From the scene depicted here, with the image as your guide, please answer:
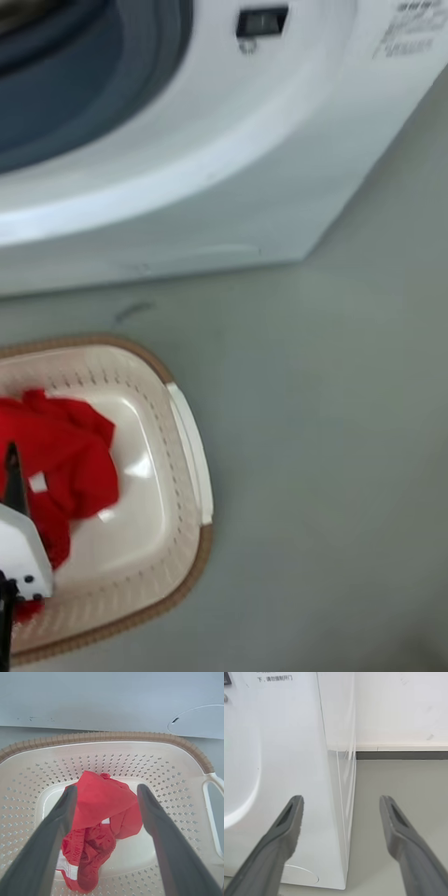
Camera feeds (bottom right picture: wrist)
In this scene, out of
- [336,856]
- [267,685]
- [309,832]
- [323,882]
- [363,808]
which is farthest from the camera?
[363,808]

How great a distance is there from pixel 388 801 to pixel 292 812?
0.162ft

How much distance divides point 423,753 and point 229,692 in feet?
2.714

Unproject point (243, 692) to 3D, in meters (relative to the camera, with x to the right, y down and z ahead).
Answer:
(-0.090, -0.089, 0.189)

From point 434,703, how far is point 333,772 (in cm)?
66.9

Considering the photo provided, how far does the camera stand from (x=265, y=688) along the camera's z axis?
0.166 m

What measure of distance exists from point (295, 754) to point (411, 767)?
73.1 cm

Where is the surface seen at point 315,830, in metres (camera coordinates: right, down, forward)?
(-0.033, 0.071, 0.297)

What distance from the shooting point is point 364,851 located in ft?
1.812

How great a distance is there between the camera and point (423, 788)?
28.90 inches

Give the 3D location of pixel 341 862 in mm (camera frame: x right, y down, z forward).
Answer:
(10, 151, 364)

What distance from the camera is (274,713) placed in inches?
7.10

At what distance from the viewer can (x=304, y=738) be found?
0.194 meters

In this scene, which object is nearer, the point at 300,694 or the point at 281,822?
the point at 281,822

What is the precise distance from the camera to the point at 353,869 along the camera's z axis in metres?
0.515

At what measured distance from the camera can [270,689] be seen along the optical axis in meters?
0.166

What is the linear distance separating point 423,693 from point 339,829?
0.651 metres

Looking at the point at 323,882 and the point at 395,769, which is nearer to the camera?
the point at 323,882

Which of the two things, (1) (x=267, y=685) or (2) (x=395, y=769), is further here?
(2) (x=395, y=769)

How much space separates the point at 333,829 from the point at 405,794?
19.80 inches

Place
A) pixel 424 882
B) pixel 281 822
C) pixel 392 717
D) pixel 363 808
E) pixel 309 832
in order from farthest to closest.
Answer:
pixel 392 717 > pixel 363 808 > pixel 309 832 > pixel 281 822 > pixel 424 882

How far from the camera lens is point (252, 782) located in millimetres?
264

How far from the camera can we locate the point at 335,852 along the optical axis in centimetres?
33.6
